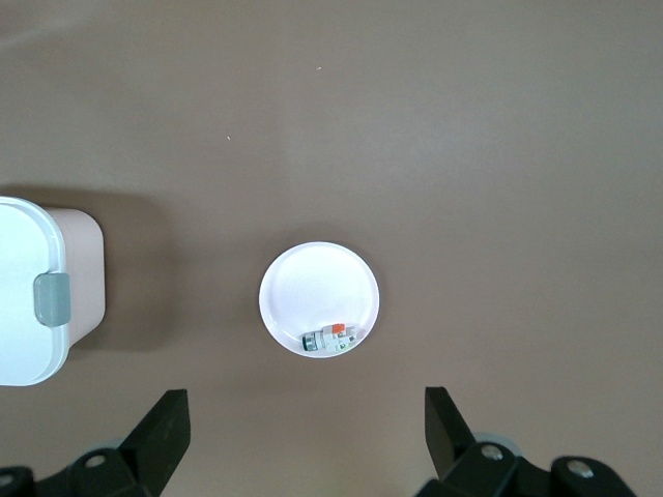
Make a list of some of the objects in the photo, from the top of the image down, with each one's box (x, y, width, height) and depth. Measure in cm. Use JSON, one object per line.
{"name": "white plastic container", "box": [0, 197, 105, 189], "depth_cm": 47.5}
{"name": "white plate", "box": [259, 241, 120, 117], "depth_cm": 62.1}

